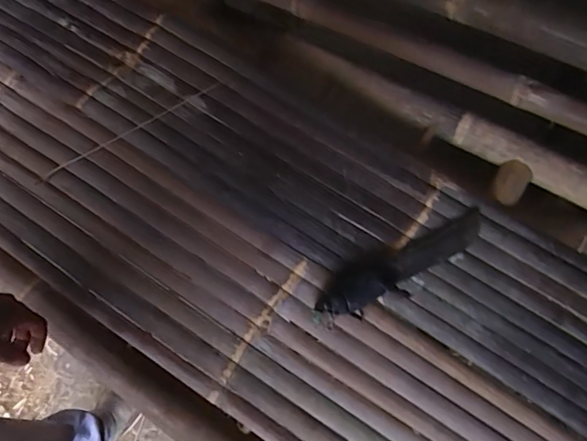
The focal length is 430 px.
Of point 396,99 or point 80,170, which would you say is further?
point 396,99

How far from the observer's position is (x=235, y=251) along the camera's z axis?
0.651 m

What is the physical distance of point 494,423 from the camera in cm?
56.2

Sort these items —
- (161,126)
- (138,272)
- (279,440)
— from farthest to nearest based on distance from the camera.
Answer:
(161,126), (138,272), (279,440)

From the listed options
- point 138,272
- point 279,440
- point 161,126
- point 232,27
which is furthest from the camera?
point 232,27

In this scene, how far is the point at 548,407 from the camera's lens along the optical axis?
56.1 cm

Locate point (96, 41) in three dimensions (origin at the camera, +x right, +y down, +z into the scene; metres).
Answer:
(-0.345, -0.314, 0.778)

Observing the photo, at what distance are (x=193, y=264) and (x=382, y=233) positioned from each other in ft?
0.945

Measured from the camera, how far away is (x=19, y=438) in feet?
2.300

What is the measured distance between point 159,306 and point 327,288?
24.3cm

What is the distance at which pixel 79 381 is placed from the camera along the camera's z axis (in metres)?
0.978

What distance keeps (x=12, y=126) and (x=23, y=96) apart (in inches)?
2.19

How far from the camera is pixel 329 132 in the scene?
71.5 centimetres

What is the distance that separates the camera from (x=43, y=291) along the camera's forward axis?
28.04 inches

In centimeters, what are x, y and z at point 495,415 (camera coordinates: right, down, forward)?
(27.4, 26.4, 56.5)

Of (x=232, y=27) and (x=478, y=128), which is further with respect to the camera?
(x=232, y=27)

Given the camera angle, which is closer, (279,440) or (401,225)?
(279,440)

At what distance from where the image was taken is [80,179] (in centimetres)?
69.8

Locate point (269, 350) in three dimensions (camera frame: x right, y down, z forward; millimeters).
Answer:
(-33, 184, 610)

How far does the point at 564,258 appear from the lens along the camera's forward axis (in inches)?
24.36

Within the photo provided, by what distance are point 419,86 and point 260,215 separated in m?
0.357

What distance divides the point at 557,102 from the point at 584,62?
74mm

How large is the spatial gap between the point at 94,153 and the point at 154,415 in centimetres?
41.2
